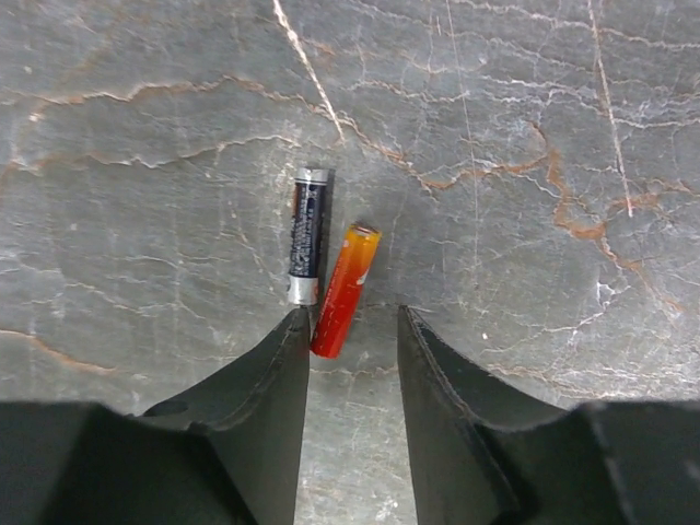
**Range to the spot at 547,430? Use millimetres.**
Approx. 38mm.

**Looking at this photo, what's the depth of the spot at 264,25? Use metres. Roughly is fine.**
Approx. 0.14m.

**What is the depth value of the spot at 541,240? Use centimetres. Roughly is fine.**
Approx. 14cm.

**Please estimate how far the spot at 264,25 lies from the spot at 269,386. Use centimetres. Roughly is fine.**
Approx. 11cm.

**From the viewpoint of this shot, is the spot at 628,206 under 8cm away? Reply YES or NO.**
NO.

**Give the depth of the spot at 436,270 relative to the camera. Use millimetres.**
Approx. 150mm.

